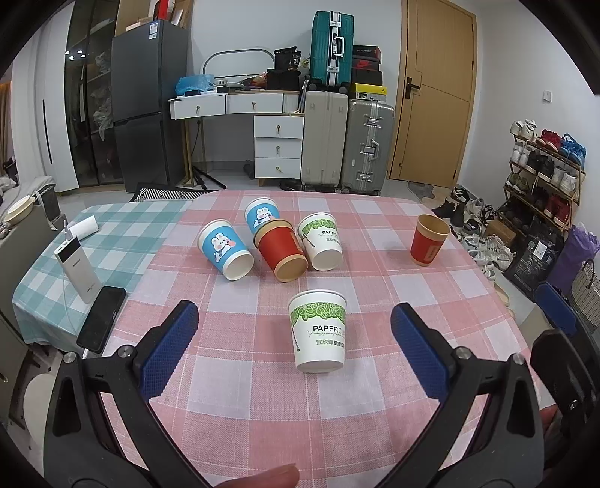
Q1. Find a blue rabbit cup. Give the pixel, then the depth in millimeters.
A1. (225,249), 372 millimeters

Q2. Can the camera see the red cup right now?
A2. Yes.

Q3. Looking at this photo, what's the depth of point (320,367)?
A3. 239 millimeters.

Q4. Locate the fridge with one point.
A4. (145,109)

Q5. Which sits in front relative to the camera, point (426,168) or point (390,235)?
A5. Point (390,235).

